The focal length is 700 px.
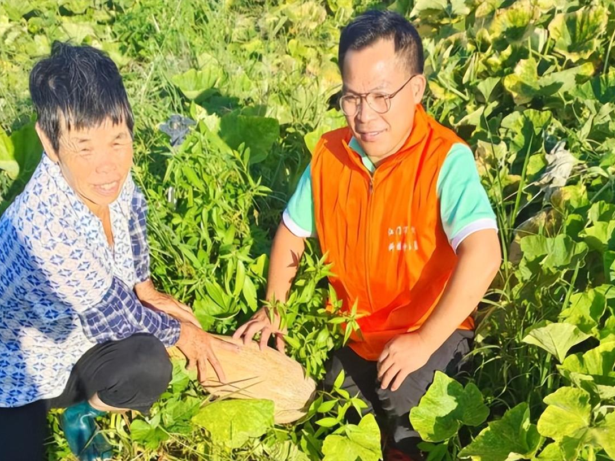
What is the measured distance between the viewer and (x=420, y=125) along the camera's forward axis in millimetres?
1999

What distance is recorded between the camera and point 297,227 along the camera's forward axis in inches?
89.5

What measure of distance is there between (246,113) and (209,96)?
28 cm

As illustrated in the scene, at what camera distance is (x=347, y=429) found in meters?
1.93

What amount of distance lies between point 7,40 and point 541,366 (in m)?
3.47

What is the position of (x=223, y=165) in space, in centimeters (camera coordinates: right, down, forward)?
(-31, -24, 256)

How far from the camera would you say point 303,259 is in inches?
92.4

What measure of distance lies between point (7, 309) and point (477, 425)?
4.29 ft

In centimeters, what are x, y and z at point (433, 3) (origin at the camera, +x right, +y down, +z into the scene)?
(67, -120, 373)

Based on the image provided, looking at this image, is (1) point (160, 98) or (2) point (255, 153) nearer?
(2) point (255, 153)

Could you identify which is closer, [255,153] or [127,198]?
[127,198]

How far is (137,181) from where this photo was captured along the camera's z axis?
2.66 meters

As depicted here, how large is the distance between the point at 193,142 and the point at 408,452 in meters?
1.29

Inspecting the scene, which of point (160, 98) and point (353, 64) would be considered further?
point (160, 98)

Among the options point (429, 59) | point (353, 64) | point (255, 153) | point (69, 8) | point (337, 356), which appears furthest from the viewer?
point (69, 8)

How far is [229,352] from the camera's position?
7.04 feet

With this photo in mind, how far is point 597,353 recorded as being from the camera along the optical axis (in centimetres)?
181

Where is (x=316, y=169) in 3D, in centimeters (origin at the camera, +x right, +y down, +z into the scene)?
(3, -19, 219)

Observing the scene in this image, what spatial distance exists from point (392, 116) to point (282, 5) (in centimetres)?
256

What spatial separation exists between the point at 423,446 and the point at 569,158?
112 centimetres

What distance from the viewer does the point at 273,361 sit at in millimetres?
2169

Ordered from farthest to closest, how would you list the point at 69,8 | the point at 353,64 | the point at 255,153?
the point at 69,8 → the point at 255,153 → the point at 353,64

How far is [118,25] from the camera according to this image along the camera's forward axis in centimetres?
399
